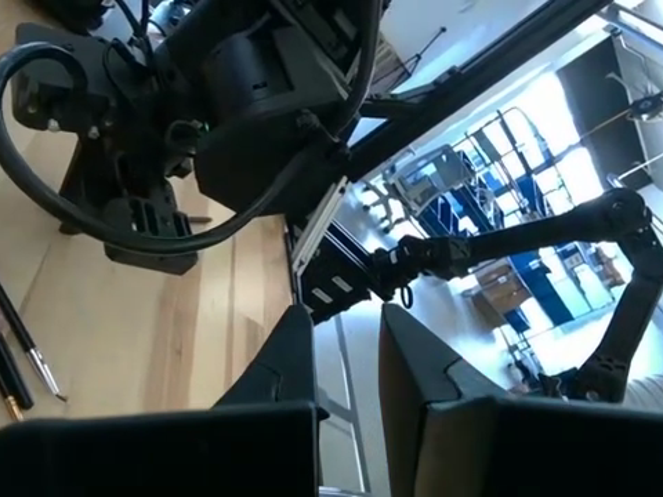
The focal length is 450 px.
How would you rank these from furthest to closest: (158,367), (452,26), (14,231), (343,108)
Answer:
(452,26), (158,367), (14,231), (343,108)

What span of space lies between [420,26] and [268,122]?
4.81 metres

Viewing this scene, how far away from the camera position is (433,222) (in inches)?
185.81

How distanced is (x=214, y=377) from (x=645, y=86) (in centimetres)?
552.6

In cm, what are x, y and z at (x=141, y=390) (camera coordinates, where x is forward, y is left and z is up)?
(29.8, 13.1, -9.8)

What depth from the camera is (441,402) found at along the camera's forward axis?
6.2 centimetres

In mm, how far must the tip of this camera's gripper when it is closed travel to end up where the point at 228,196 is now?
120

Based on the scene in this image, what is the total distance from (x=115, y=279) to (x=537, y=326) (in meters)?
5.36

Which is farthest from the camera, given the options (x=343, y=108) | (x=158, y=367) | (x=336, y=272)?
(x=336, y=272)

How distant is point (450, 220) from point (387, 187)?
29.58 inches

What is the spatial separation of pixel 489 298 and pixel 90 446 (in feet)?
17.94

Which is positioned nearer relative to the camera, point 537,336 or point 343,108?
point 343,108

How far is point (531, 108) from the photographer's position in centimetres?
458.1

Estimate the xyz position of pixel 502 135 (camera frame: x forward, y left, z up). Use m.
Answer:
(4.611, -1.702, 1.129)

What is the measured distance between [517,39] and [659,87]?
199.14 inches

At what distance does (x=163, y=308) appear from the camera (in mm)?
358

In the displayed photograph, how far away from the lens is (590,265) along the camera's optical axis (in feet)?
16.07

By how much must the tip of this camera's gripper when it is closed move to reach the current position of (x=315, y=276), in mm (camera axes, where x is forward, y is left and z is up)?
(644, 30, -27)

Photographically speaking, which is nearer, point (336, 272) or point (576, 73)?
point (336, 272)

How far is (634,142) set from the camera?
479.6 cm

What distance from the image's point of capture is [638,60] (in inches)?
178.32

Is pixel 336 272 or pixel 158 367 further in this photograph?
pixel 336 272

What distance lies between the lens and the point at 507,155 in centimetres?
465.1

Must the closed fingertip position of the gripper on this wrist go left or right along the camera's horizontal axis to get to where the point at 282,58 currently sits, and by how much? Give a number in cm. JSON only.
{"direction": "left", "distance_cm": 2.4}

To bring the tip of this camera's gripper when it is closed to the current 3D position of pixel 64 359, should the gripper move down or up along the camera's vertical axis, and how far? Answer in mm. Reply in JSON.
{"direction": "down", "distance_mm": 49}

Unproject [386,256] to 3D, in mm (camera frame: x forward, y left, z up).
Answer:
(811, -96, -14)

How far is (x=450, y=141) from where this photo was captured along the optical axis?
4.57 meters
